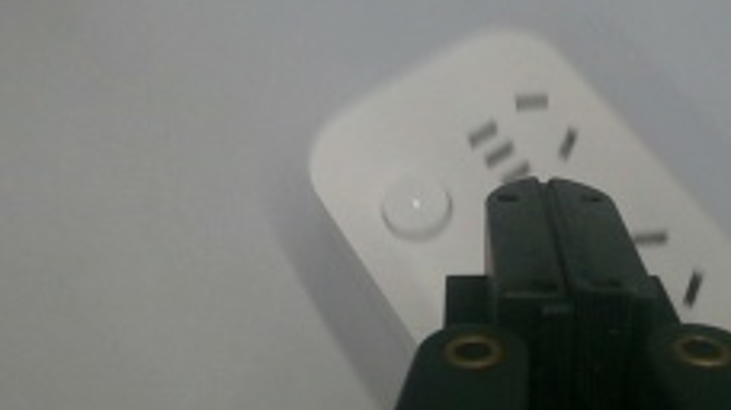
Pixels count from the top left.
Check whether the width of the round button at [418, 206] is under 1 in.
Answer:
yes
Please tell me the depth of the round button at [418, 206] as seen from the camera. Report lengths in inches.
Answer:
5.5 in
